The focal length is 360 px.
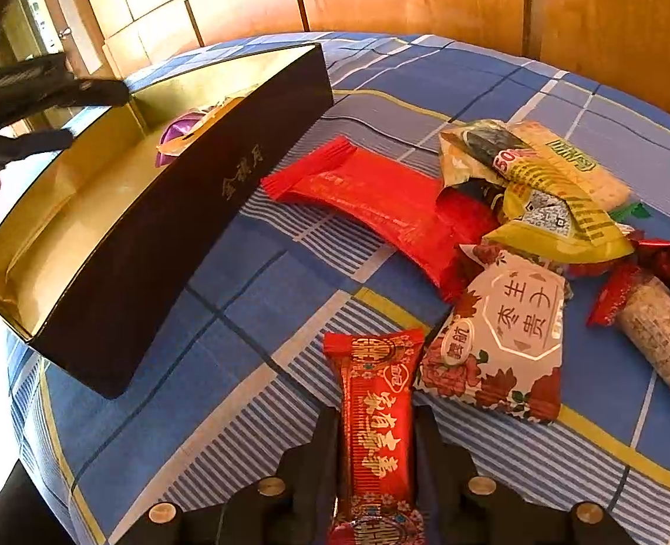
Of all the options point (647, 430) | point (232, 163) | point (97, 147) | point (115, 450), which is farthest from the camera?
point (97, 147)

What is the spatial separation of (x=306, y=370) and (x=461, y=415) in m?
0.060

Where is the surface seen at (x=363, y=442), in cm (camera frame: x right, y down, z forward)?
(0.8, 4.9, 9.7)

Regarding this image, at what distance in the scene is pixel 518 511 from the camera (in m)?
0.058

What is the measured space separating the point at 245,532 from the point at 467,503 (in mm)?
49

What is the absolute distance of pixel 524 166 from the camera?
0.454 ft

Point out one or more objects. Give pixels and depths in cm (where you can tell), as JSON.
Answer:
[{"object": "long red wrapper", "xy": [377, 205], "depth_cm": 16.6}, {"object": "purple packet", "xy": [180, 131]}, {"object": "small red snack bar", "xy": [374, 370], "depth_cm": 10.9}, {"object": "flowered packet", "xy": [506, 340], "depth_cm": 10.4}]

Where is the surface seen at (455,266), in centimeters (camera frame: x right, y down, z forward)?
(5.0, -0.3, 14.5)

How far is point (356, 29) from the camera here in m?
0.484

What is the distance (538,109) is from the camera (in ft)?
0.776

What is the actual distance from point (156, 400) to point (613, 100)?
1.384ft

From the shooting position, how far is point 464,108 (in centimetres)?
24.5

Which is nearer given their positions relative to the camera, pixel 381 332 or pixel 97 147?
pixel 381 332

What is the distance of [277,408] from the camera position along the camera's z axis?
0.411 ft

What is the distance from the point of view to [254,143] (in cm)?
20.0

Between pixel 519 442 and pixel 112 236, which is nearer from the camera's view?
pixel 519 442

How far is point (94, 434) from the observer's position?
0.128 metres

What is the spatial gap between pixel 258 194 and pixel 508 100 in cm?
20.9
